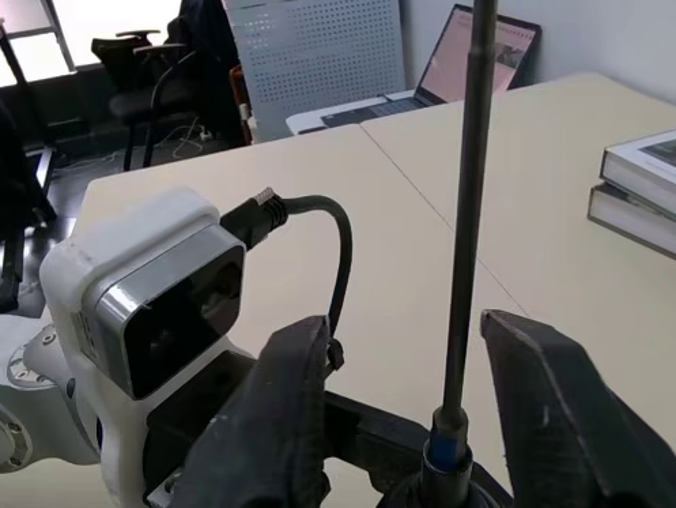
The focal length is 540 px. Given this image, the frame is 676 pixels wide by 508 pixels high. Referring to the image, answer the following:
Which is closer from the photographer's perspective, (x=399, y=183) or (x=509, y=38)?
(x=399, y=183)

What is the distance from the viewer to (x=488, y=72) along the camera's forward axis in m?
0.076

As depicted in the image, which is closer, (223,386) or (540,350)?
(540,350)

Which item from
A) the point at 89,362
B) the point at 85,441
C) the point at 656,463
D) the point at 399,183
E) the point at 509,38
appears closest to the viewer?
the point at 656,463

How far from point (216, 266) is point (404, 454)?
2.95 inches

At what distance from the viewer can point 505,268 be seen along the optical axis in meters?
0.447

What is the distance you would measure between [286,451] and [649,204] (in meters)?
0.458

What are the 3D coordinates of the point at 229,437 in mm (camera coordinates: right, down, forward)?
(-13, 22, 63)

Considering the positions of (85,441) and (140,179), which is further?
(140,179)

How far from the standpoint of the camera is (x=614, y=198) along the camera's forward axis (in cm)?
45.5

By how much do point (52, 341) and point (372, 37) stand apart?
4.534ft

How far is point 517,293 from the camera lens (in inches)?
16.52

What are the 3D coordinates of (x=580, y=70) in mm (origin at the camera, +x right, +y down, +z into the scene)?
(378, -286, 836)

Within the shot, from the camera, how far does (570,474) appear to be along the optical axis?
6.3 cm

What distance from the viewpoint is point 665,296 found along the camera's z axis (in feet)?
1.289

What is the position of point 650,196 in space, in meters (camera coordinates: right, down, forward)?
(0.254, -0.046, 0.429)

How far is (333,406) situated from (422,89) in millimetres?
1121

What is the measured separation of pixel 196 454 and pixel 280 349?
2.2cm

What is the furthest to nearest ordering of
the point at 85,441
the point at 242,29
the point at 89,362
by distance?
the point at 242,29
the point at 85,441
the point at 89,362

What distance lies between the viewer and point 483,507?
0.108m

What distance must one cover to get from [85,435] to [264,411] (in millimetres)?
179

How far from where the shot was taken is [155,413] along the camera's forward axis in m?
0.162

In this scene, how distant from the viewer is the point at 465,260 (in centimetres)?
9.0
